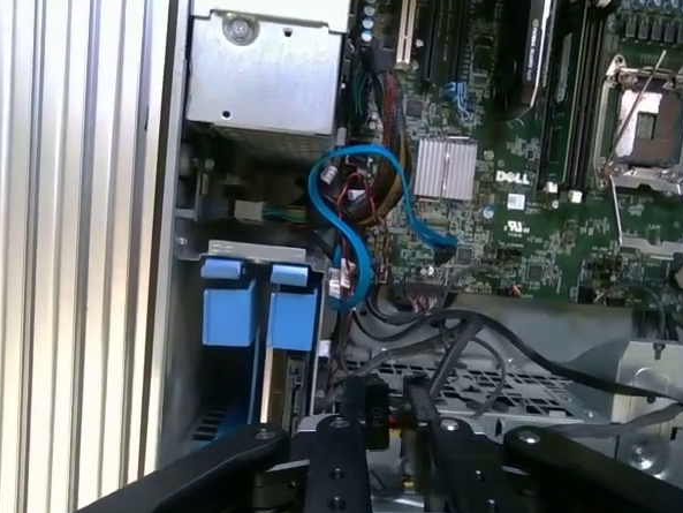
The camera is separated from the spot at pixel (x=571, y=347) by 37.4 cm.
Looking through the camera, the spot at pixel (x=624, y=128) is about 32.1 cm away.
In this photo, of the spot at pixel (x=639, y=257) and the spot at pixel (x=666, y=502), the one closer to the camera is the spot at pixel (x=666, y=502).
The spot at pixel (x=103, y=174) appears at a camera distance of 35.0 cm.
The vector from the spot at pixel (x=666, y=502) to the spot at pixel (x=639, y=257) has a length of 34.0 cm.
Along the camera's viewing axis, the spot at pixel (x=480, y=243) is 35.0 cm out.
